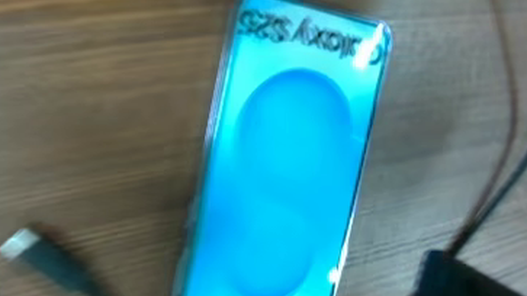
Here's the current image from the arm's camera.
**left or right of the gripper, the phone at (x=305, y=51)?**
Right for the phone at (x=305, y=51).

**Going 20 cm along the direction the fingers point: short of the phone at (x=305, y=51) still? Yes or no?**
no

